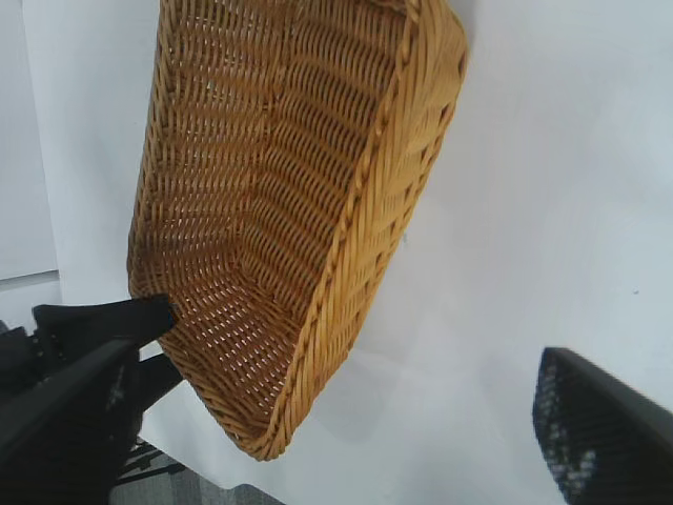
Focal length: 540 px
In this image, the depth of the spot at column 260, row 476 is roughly 0.451m.
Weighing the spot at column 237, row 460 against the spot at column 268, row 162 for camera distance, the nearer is the spot at column 268, row 162.
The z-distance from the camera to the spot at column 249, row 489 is 0.468m.
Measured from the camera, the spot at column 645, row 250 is 0.239m away.
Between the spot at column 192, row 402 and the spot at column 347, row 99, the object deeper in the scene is the spot at column 192, row 402.
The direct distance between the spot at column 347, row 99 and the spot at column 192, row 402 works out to 0.326m.
